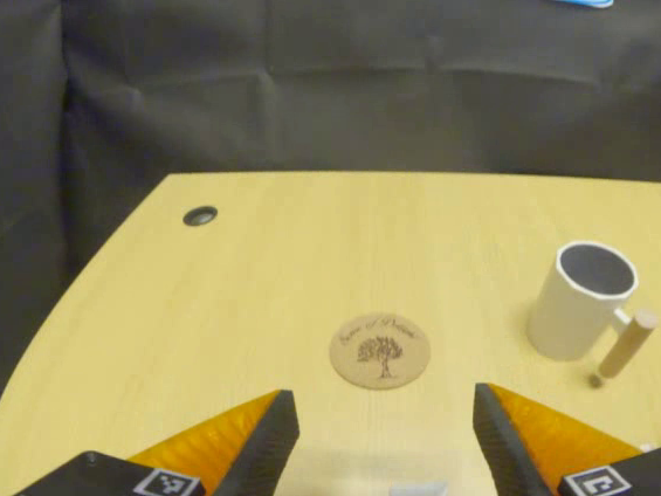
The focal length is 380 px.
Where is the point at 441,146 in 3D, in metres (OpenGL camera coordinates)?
(0.229, 0.241, -0.733)

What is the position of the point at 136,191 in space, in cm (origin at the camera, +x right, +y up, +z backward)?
(-54.5, 16.4, -93.1)

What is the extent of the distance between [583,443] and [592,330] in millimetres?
249

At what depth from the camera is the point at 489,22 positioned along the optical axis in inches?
21.60

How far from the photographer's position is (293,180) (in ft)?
2.379

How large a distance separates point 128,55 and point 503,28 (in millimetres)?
850

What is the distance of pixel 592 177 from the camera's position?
0.692m

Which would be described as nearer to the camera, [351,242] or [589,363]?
[589,363]

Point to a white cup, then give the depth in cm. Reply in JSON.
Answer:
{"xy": [579, 301], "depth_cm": 26.3}

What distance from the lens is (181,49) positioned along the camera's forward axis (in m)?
0.683

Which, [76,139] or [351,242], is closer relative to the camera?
[351,242]

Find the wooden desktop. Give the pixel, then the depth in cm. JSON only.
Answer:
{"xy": [224, 308], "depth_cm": 43.6}

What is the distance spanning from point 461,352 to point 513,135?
0.569 metres

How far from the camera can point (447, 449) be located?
257mm

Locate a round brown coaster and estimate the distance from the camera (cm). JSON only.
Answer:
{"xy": [379, 351], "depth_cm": 36.0}

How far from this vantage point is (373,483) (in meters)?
0.238

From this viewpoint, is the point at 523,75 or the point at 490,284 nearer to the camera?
the point at 490,284

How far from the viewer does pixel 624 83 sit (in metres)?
0.539

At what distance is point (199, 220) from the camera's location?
61.8 centimetres

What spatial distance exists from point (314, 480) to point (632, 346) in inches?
11.18
